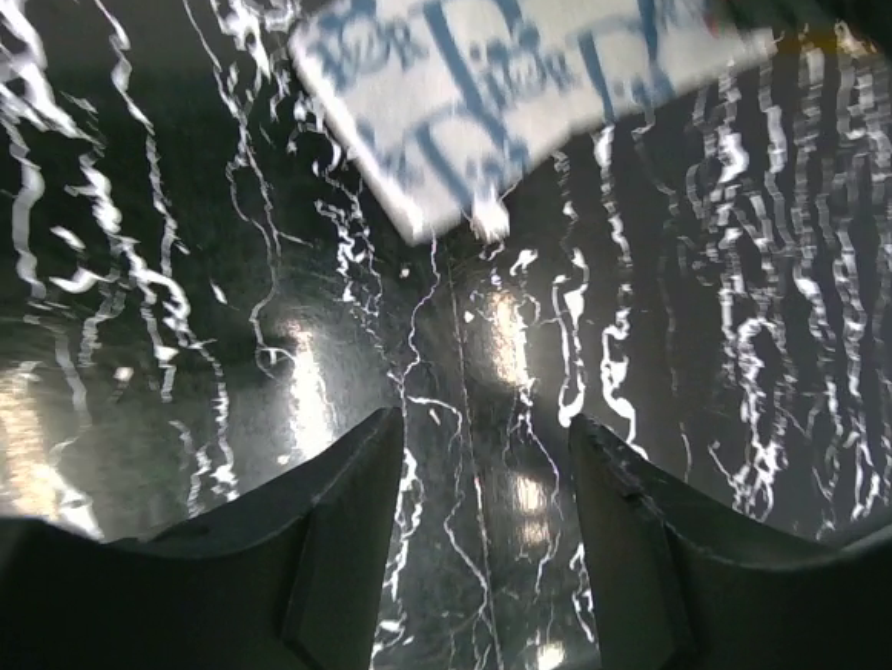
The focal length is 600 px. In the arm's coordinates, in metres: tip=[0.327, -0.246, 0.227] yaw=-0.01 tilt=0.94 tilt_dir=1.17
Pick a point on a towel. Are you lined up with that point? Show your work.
Towel: pixel (452, 80)
Going straight down, the gripper lands at: (315, 372)
Offset right in the image ≈ 0.068 m
Offset up in the image ≈ 0.167 m
Image right, in the arm's axes = (cos(yaw), sin(yaw)) = (cos(-0.01), sin(-0.01)) = (1.000, -0.010)
Image up, in the arm's axes = (-sin(yaw), cos(yaw)) = (0.010, 1.000)
Move = offset right · image right + offset up · image up = 0.068 · (1.000, -0.010) + 0.167 · (0.010, 1.000) = (0.070, 0.166) m
Goal = tip + move = (0.327, -0.246) + (0.070, 0.166) = (0.397, -0.080) m
Distance to move = √(0.070² + 0.166²) = 0.180 m
Lined up (within 0.02 m)? 0.180 ≥ 0.02, so no
